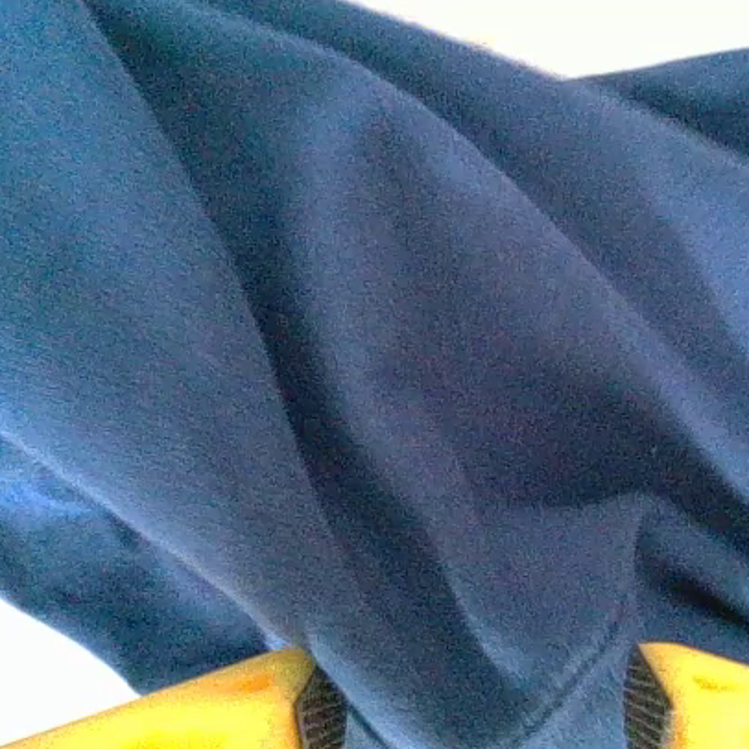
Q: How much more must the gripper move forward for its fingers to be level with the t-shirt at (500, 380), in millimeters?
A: 78
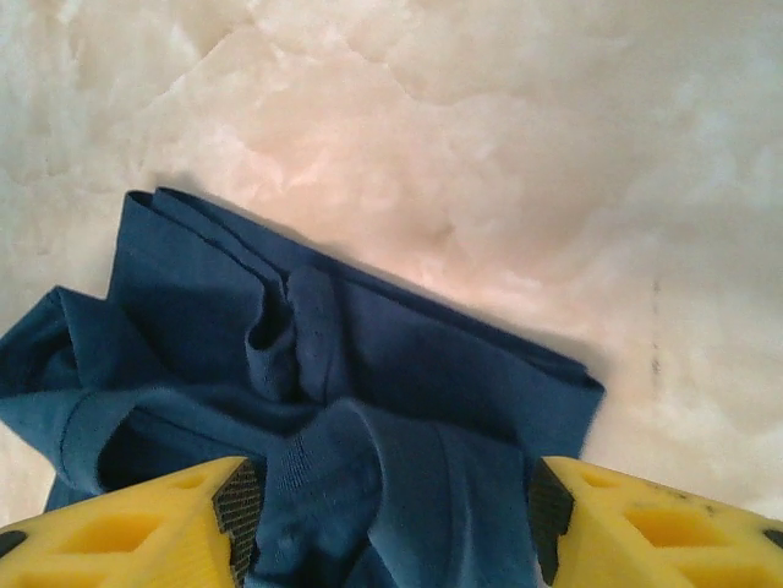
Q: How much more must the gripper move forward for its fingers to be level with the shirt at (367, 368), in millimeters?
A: 79
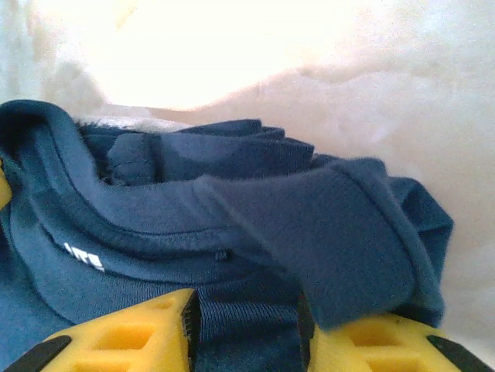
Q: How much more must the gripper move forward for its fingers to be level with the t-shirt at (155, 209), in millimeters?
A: 28
